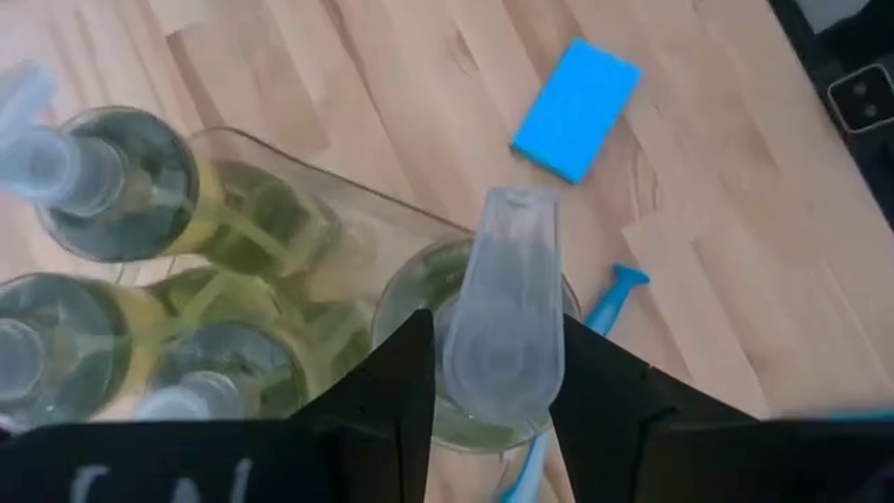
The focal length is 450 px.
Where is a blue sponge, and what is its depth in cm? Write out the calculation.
Location: (584, 95)
Edge pixels: (544, 166), (607, 55)
Size in pixels = sqrt((607 - 544)^2 + (166 - 55)^2) = 128 px
Real size: about 10.3 cm
Depth = focal length * real size / size in pixels = 450 * 10.3 / 128 = 36.2 cm
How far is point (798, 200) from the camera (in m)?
0.362
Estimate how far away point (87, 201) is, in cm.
15.6
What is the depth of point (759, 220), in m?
0.362
